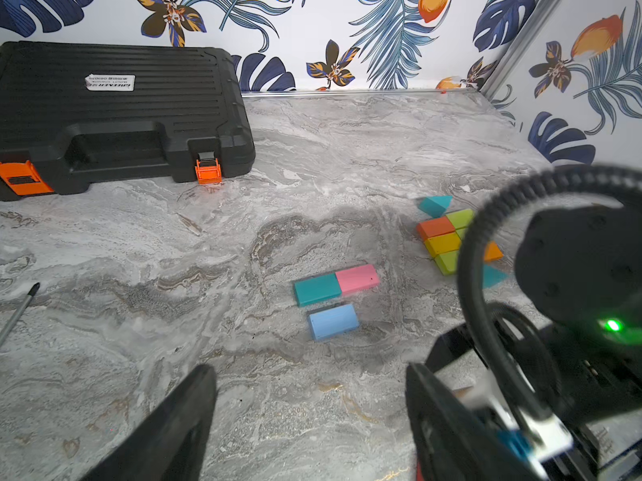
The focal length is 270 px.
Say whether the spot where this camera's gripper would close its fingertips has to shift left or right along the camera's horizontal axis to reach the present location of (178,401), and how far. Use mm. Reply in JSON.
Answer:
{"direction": "left", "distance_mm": 36}

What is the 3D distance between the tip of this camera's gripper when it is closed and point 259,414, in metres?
0.243

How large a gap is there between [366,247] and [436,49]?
55.7cm

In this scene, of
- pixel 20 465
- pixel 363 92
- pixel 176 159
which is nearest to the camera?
pixel 20 465

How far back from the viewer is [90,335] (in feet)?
0.976

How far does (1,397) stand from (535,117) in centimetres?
107.9

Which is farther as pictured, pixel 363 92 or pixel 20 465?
pixel 363 92

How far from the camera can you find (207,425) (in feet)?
0.298

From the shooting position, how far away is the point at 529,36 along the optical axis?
2.255ft

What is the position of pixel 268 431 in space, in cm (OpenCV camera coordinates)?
(-5.6, 18.7, 28.8)

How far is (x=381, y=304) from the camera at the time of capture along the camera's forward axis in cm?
38.7

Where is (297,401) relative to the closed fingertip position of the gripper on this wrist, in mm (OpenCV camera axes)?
(-24, 122, 210)

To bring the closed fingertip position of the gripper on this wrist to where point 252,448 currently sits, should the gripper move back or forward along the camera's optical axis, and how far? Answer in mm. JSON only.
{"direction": "forward", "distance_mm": 182}

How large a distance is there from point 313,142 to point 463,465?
1.708ft

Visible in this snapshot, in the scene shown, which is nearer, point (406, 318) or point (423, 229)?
point (406, 318)

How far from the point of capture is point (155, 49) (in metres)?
0.465

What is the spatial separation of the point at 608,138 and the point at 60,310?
1.006m

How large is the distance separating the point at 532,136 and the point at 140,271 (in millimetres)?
932

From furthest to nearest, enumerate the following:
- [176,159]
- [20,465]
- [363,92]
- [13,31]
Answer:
[363,92] → [13,31] → [176,159] → [20,465]

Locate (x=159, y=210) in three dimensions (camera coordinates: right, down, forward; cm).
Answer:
(-24.1, -4.3, 39.1)

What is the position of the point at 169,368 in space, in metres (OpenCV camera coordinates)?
(-0.169, 0.132, 0.297)

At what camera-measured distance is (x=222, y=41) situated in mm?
514

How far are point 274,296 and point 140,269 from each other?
6.93 inches

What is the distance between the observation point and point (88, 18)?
1.421 feet

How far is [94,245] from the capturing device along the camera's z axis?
34.6cm

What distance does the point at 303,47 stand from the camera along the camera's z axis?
1.843 ft
